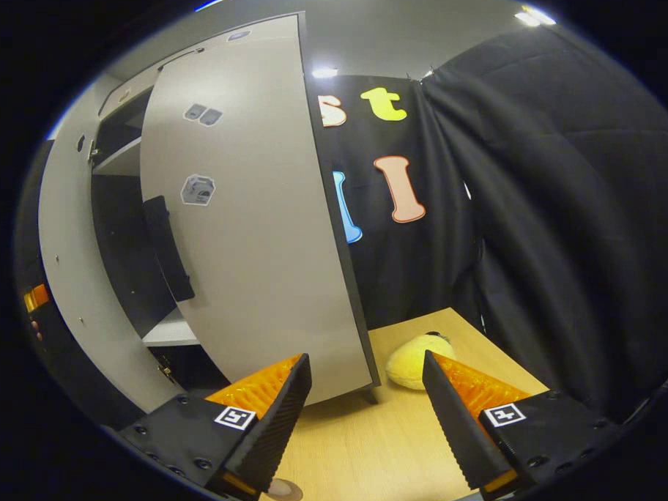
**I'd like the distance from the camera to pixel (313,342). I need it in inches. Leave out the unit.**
14

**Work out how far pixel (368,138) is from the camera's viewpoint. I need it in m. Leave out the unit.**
0.84

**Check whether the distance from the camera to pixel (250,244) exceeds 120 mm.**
yes

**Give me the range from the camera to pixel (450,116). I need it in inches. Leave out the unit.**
31

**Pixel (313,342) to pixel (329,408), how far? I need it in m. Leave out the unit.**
0.30

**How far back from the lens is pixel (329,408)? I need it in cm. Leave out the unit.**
46

